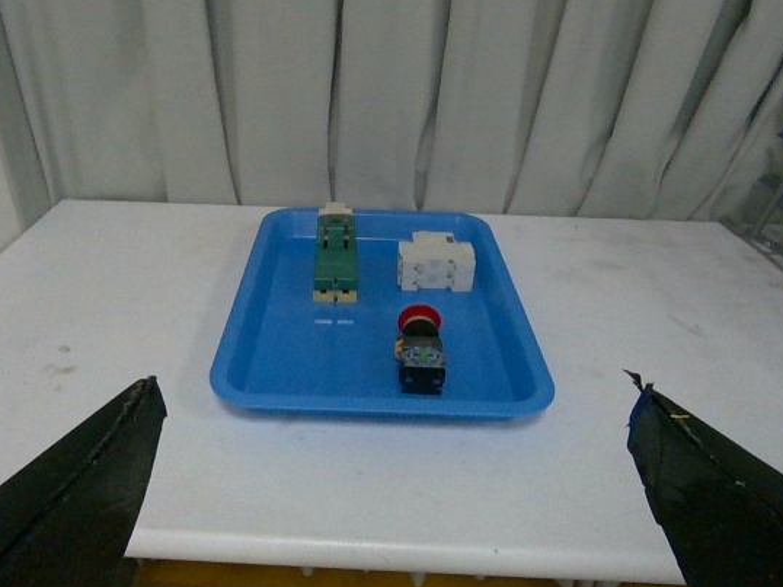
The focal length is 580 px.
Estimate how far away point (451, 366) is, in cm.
49.4
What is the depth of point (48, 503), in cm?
6.9
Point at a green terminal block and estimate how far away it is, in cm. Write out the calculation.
Position in the image: (335, 242)
Opposite edges: (316, 252), (355, 252)
Size in the image = 355 - 316 = 39 px
Physical size: about 4.0 cm
Distance = focal length * physical size / size in the image = 580 * 4.0 / 39 = 59.5 cm
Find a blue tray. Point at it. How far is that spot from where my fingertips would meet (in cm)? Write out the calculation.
Where the fingertips would meet: at (388, 384), depth: about 10.2 cm
Blue tray: at (294, 354), depth: about 50.4 cm
Forward = object depth - fingertip depth = 50.4 - 10.2 = 40.2 cm
Right of the fingertips: about -4.6 cm
Down from the fingertips: about 5.9 cm
Total distance = sqrt(forward^2 + right^2 + down^2) = sqrt(40.2^2 + (-4.6)^2 + 5.9^2) = 40.9 cm
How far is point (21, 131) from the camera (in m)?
0.690
